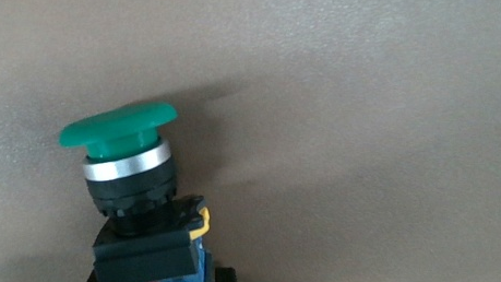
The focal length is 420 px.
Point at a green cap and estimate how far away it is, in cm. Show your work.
Pixel: (119, 128)
Edges: (81, 145), (176, 116)
Apparent size = sqrt((176 - 81)**2 + (145 - 116)**2) = 99 px
Physical size ~ 3.0 cm
Distance from the camera = focal length * physical size / apparent size = 420 * 3.0 / 99 = 12.7 cm
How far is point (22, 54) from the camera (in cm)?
15.9
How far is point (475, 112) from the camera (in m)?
0.14
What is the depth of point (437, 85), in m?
0.14
